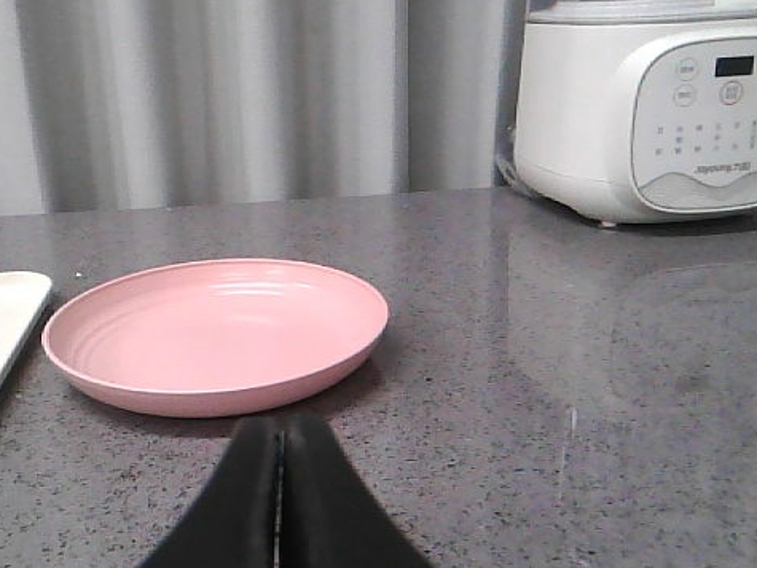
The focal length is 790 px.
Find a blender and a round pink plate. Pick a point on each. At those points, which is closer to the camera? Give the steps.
Blender: at (657, 94), depth ≈ 58.8 cm
Round pink plate: at (204, 339), depth ≈ 47.1 cm
Comparison: 47.1 < 58.8
Closer: round pink plate
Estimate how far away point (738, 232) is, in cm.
63.8
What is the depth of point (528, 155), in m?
0.719
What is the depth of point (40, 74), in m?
0.779
